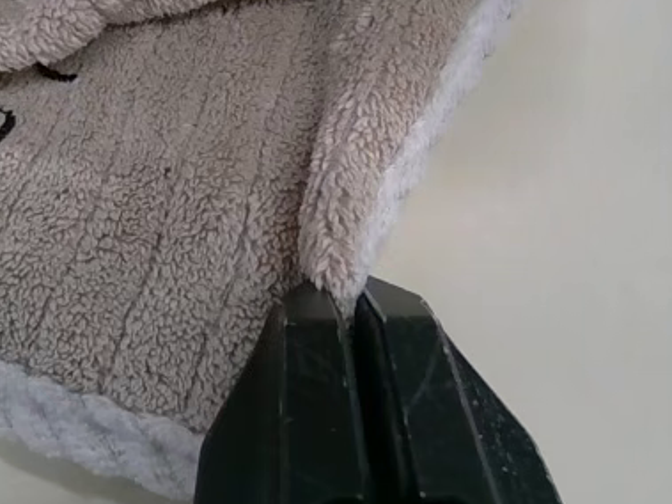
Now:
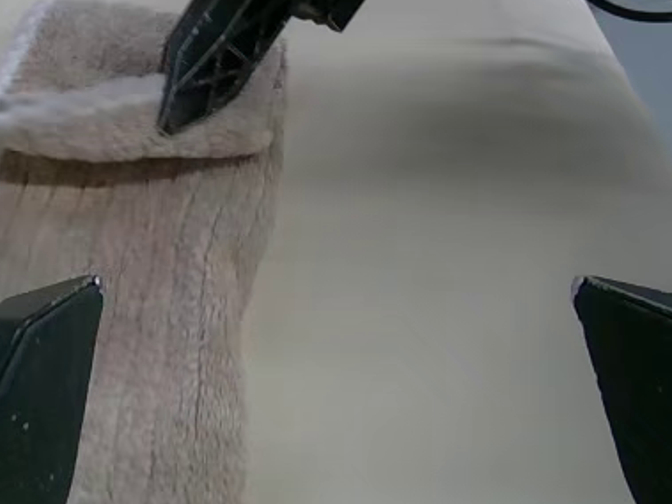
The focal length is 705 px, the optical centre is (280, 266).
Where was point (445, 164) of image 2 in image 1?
out of view
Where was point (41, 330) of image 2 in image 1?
on the gripper
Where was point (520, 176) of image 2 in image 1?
out of view
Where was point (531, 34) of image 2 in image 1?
out of view
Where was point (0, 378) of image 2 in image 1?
on the gripper
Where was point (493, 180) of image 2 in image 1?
out of view
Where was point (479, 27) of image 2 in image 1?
out of view
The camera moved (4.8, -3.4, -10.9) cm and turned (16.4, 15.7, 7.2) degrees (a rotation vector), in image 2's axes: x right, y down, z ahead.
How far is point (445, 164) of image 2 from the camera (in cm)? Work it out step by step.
Same point in image 1: out of view, so can't triangulate
Depth by eye ≈ 29.8 cm
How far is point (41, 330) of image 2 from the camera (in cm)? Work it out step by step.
Same point in image 1: it moves with the camera, so can't triangulate
Depth by eye ≈ 7.8 cm
